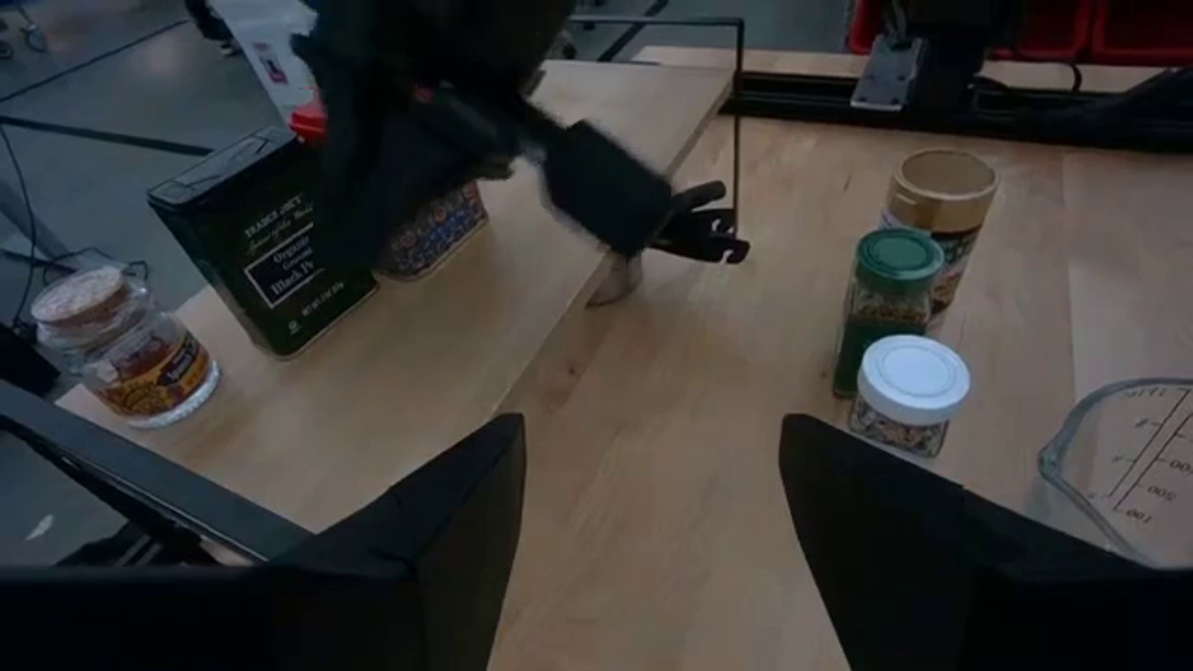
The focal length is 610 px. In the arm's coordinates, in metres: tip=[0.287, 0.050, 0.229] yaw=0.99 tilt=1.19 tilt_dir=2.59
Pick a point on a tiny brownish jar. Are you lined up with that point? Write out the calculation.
Tiny brownish jar: pixel (118, 345)
Where the gripper would land if lowered straight down: below the picture
Error right in the picture ≈ -0.202 m
Error up in the picture ≈ 0.100 m
Picture right, in the arm's axes = (cos(yaw), sin(yaw)) = (cos(0.99), sin(0.99)) = (0.549, 0.836)
Picture up, in the arm's axes = (-sin(yaw), cos(yaw)) = (-0.836, 0.549)
Move = error right · picture right + error up · picture up = -0.202 · (0.549, 0.836) + 0.100 · (-0.836, 0.549) = (-0.194, -0.114) m
Target = tip + move = (0.287, 0.050) + (-0.194, -0.114) = (0.093, -0.064) m
Distance to move = √((-0.194)² + (-0.114)²) = 0.225 m
Lined up (within 0.02 m)? 0.225 ≥ 0.02, so no
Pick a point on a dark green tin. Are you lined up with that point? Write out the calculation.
Dark green tin: pixel (263, 239)
Where the gripper would land if lowered straight down: below the picture
Error right in the picture ≈ -0.150 m
Error up in the picture ≈ 0.138 m
Picture right, in the arm's axes = (cos(yaw), sin(yaw)) = (cos(0.99), sin(0.99)) = (0.549, 0.836)
Picture up, in the arm's axes = (-sin(yaw), cos(yaw)) = (-0.836, 0.549)
Move = error right · picture right + error up · picture up = -0.150 · (0.549, 0.836) + 0.138 · (-0.836, 0.549) = (-0.198, -0.050) m
Target = tip + move = (0.287, 0.050) + (-0.198, -0.050) = (0.089, 0.000) m
Distance to move = √((-0.198)² + (-0.050)²) = 0.204 m
Lined up (within 0.02 m)? 0.204 ≥ 0.02, so no
